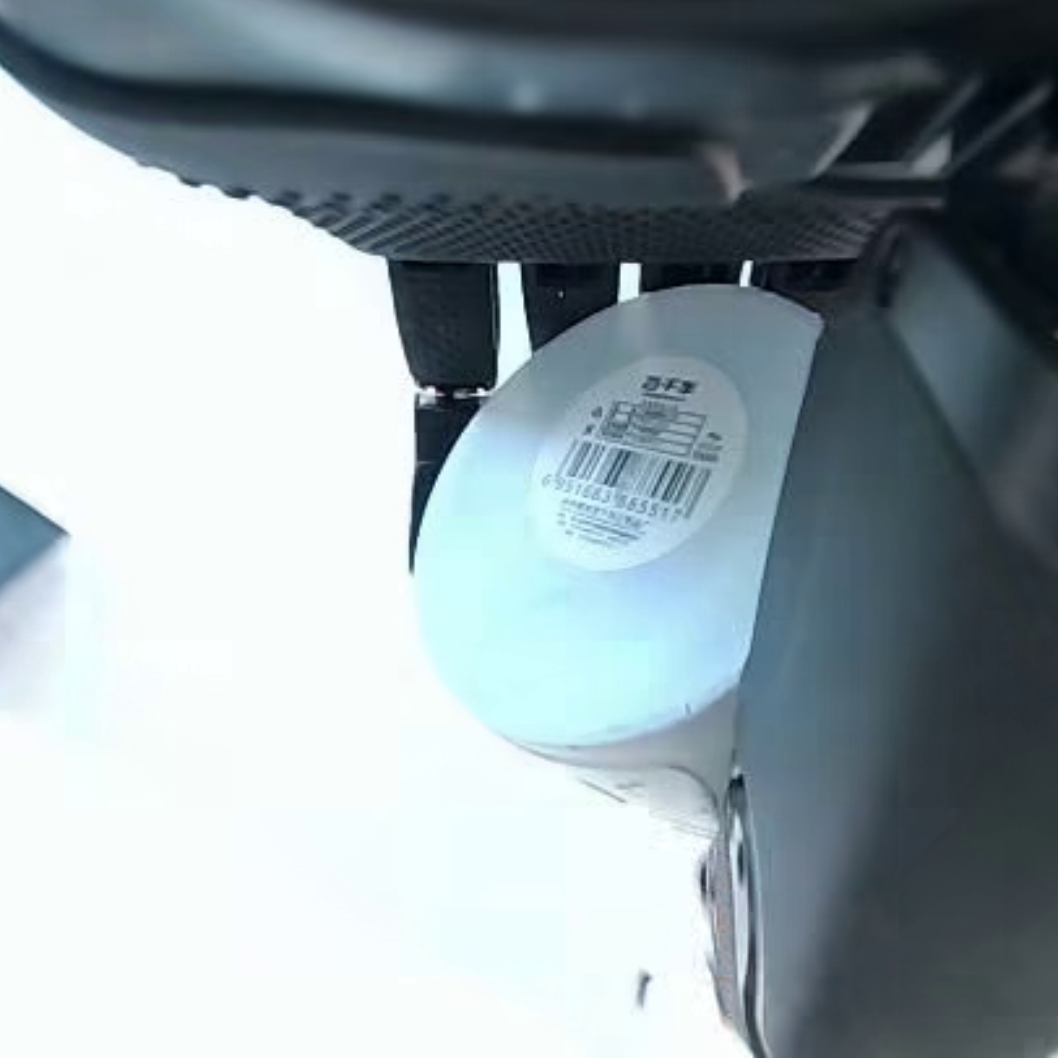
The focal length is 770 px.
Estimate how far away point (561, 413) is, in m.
0.11
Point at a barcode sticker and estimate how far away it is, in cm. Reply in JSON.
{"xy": [637, 465], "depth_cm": 10.4}
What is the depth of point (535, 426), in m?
0.12
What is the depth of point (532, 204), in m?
0.07
